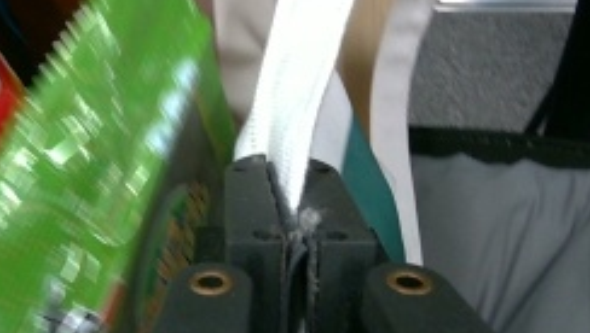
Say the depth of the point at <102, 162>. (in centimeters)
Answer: 12.4 centimeters.
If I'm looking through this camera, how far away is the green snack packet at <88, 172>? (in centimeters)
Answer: 12.0 centimeters.
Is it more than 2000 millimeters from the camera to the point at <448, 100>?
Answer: No.
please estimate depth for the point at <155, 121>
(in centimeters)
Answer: 14.0 centimeters.
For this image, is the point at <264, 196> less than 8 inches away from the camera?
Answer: Yes.
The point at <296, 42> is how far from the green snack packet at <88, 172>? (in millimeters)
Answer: 57 millimeters.
